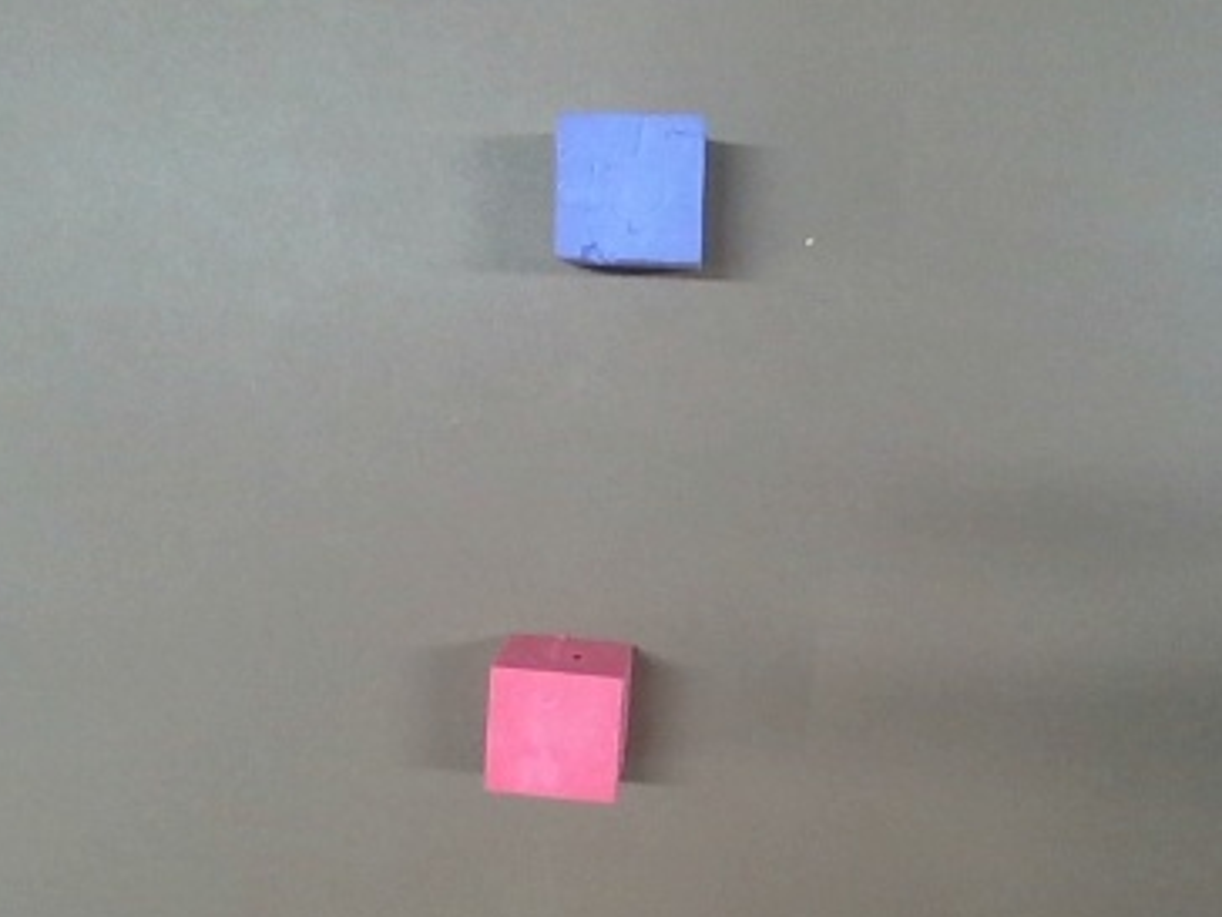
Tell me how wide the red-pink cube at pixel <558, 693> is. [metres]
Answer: around 0.062 metres
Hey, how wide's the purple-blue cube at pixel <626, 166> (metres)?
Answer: around 0.061 metres
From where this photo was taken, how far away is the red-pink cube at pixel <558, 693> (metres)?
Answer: around 0.579 metres
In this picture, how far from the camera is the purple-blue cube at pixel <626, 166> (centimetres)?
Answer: around 53.5 centimetres
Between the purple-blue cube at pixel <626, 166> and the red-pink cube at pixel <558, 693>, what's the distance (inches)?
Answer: around 8.9 inches
